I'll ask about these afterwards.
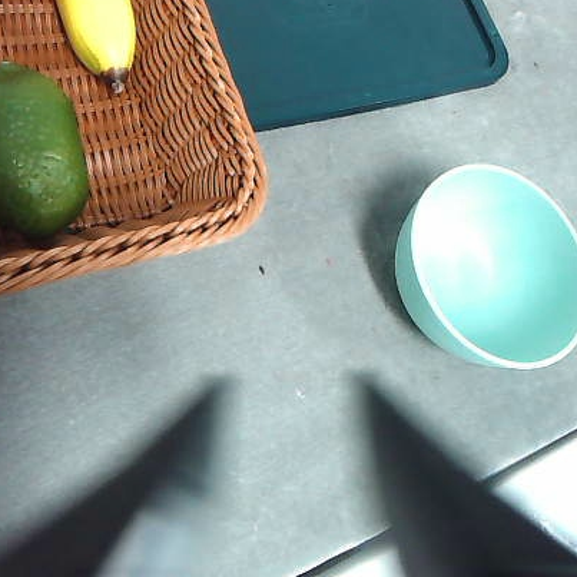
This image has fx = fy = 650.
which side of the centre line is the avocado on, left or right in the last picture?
Left.
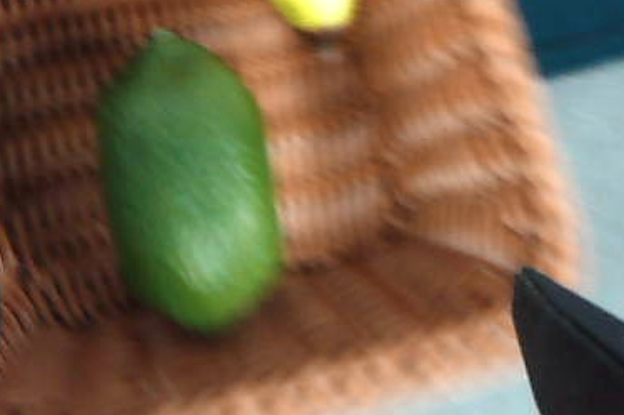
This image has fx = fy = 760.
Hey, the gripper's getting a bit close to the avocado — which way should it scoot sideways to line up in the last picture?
Left.
